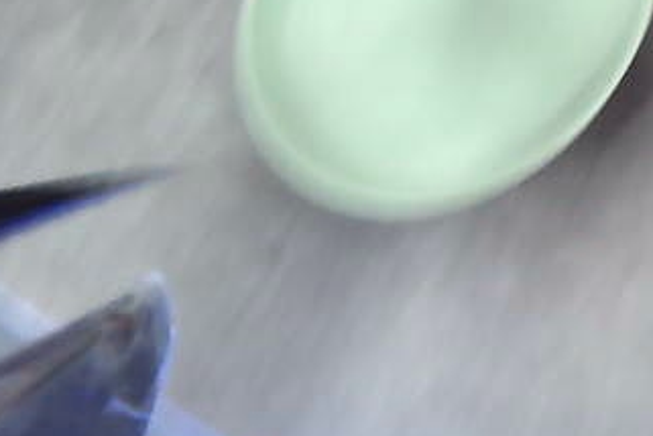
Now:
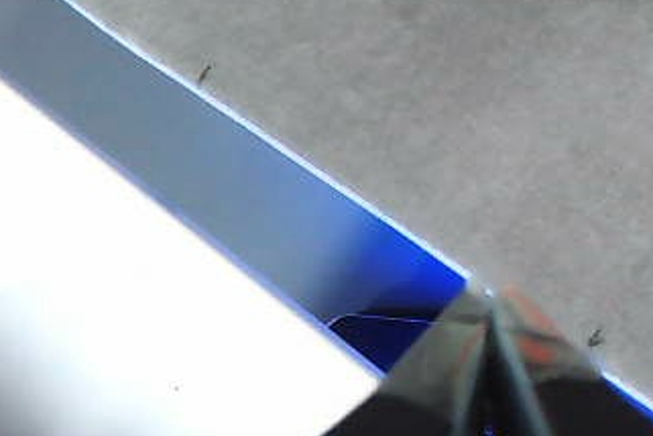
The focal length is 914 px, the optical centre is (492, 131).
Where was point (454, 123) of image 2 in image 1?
[321, 370]
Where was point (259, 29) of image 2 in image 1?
[138, 289]
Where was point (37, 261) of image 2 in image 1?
out of view
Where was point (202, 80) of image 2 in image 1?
hidden
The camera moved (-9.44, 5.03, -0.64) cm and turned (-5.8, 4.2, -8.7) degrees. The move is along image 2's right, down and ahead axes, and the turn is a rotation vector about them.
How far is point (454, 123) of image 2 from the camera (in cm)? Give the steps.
Match in image 1: (321, 370)
Lens distortion: small
Without the rotation = (321, 370) rotated by (5.8, -4.2, 8.7) degrees = (227, 244)
Disparity in x = 227 - 454 = -227 px
Pixels from centre = 227 - 492 = -265 px
Depth = (focal length * move right - pixels from centre * move ahead) / disparity = (914 * (-9.44) - (-265) * (-0.64)) / (-227) = (-8628.16 - 169.6) / (-227) = -8797.76 / (-227) = 38.8 cm
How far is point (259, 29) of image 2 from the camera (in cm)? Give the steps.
Match in image 1: (138, 289)
Lens distortion: small
Without the rotation = (138, 289) rotated by (5.8, -4.2, 8.7) degrees = (49, 137)
Disparity in x = 49 - 259 = -210 px
Pixels from centre = 49 - 492 = -443 px
Depth = (focal length * move right - pixels from centre * move ahead) / disparity = (914 * (-9.44) - (-443) * (-0.64)) / (-210) = (-8628.16 - 283.52) / (-210) = -8911.68 / (-210) = 42.4 cm
